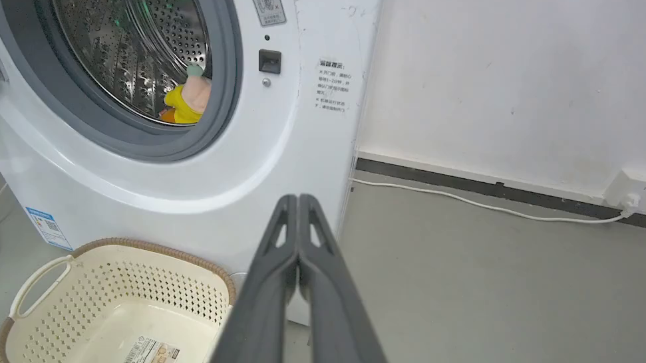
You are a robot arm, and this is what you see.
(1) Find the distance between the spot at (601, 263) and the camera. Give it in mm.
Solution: ~813 mm
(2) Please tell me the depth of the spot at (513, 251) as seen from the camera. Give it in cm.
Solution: ~81.5 cm
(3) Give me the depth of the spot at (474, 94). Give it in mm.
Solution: ~818 mm
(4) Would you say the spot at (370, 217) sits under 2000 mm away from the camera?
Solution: yes
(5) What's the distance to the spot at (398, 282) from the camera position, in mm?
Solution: ~714 mm
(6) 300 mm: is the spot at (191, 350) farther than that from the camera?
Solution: yes
